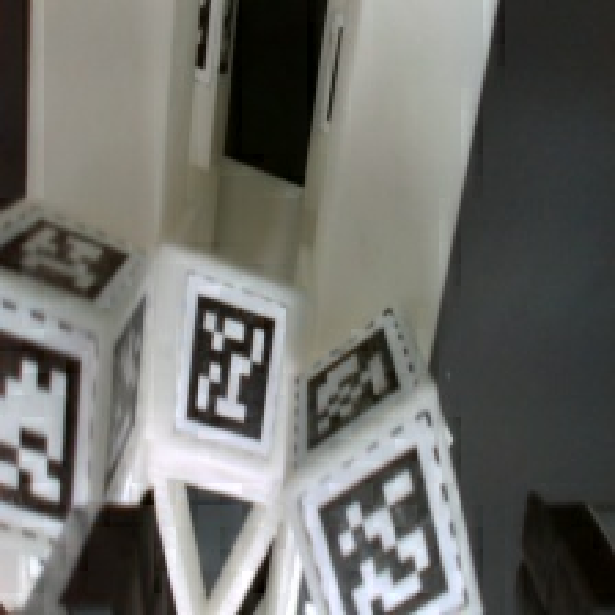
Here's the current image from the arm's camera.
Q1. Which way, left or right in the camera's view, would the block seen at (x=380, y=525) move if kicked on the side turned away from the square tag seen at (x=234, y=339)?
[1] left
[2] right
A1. 1

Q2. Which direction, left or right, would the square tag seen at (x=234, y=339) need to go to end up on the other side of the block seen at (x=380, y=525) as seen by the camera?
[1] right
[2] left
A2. 1

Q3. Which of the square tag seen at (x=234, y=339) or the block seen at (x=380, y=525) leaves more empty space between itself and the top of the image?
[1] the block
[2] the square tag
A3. 1

